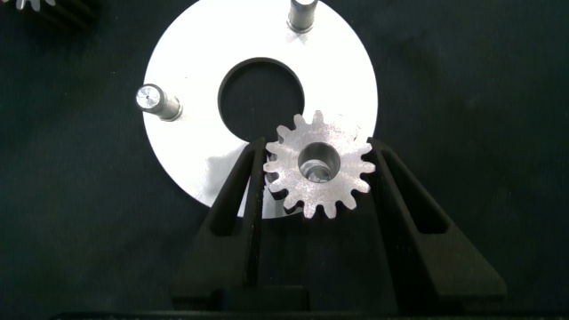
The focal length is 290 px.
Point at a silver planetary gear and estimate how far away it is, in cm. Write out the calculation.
Pixel: (315, 167)
Endpoints: (267, 143), (363, 192)
Size in pixels = sqrt((363 - 267)^2 + (192 - 143)^2) = 108 px
Physical size: about 3.8 cm
Depth = focal length * physical size / size in pixels = 290 * 3.8 / 108 = 10.2 cm
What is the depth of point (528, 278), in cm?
17.9
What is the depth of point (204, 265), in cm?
6.9
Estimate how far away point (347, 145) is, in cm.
10.4
